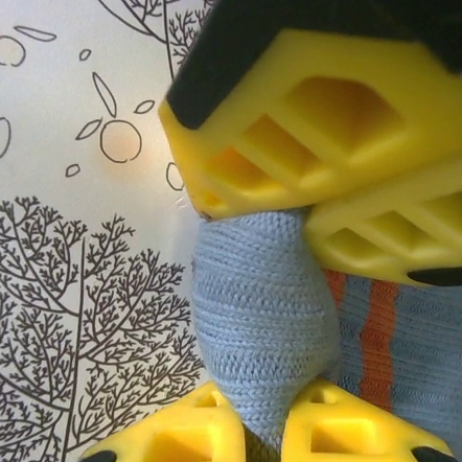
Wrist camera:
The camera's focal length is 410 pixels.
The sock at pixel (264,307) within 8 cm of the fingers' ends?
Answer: Yep
